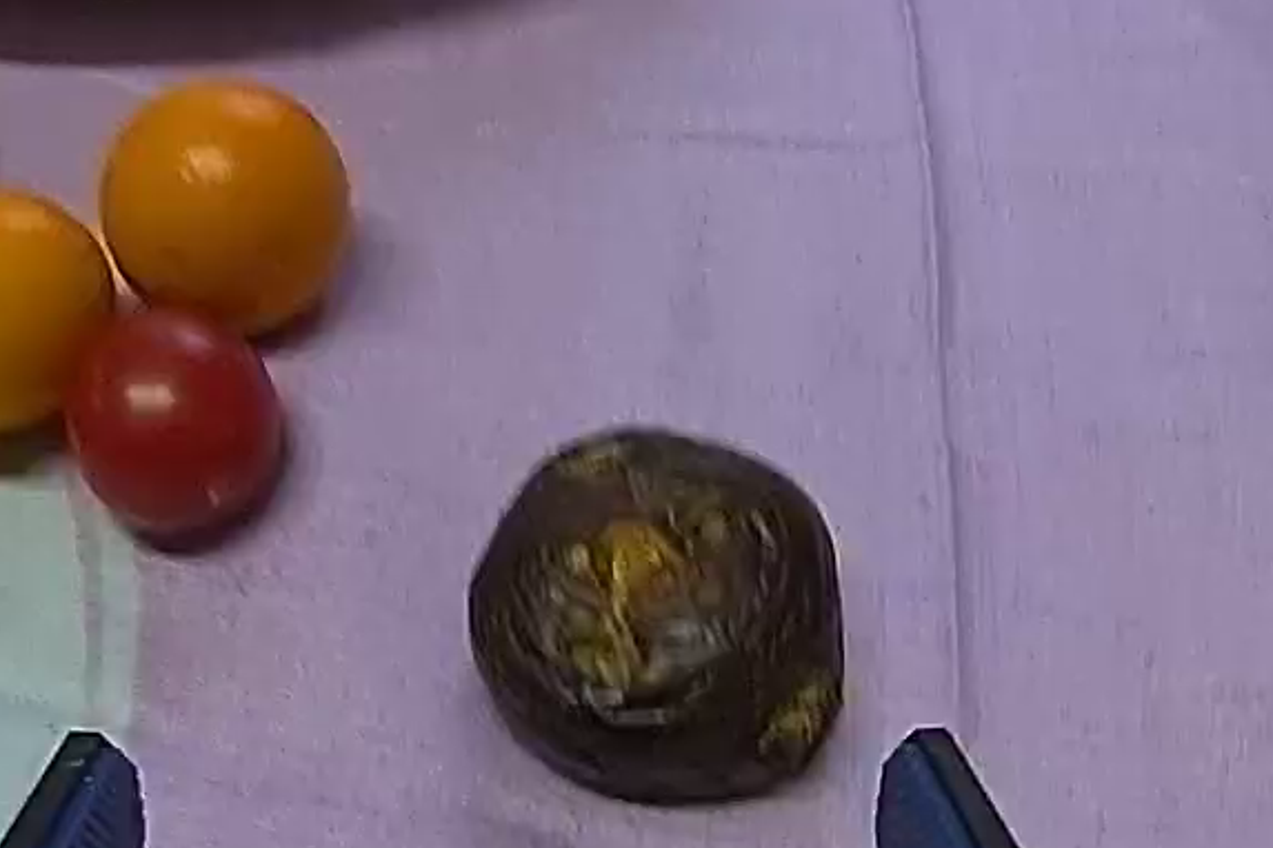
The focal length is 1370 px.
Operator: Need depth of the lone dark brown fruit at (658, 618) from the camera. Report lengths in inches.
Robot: 5.9
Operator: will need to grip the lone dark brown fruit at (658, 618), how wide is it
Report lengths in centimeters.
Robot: 4.3
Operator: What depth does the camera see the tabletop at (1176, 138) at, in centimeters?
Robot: 23.4
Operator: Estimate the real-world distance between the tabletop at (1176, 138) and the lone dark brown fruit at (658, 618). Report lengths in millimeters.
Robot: 156
